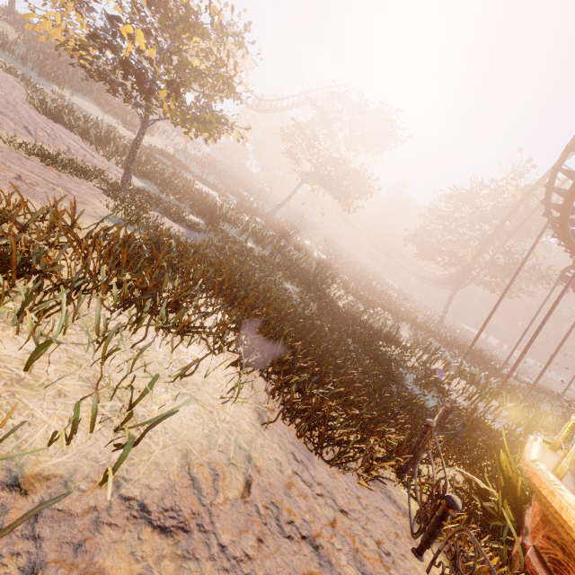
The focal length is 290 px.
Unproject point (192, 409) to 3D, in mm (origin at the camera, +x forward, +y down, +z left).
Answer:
(2299, 973, 758)

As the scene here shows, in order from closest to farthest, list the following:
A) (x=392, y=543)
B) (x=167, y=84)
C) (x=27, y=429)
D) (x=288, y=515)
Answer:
(x=27, y=429) < (x=288, y=515) < (x=392, y=543) < (x=167, y=84)

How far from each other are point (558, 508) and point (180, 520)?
4107 millimetres

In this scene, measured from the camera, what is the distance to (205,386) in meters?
2.63

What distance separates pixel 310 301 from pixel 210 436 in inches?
373

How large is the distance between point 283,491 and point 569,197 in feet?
52.6

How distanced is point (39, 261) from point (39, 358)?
1019 millimetres

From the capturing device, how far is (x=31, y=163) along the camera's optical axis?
7891mm

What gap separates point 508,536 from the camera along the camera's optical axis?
4449 mm

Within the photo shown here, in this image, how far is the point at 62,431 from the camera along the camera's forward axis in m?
1.30

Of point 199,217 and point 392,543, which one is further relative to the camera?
point 199,217

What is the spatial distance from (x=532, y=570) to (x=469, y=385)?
32.7ft

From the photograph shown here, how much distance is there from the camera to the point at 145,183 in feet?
43.9

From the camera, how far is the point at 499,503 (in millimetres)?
4668

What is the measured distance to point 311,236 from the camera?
1574 inches

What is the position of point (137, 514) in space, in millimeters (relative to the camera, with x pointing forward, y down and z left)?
(1436, 1133, 751)

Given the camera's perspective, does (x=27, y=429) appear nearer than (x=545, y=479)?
Yes

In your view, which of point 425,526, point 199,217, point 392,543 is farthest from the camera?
point 199,217

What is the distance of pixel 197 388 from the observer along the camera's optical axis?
99.8 inches

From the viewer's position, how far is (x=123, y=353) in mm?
2297

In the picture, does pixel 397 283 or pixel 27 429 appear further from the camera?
pixel 397 283

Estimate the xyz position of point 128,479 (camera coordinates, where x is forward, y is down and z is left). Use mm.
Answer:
(1547, 1032, 853)

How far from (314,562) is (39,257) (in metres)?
3.11
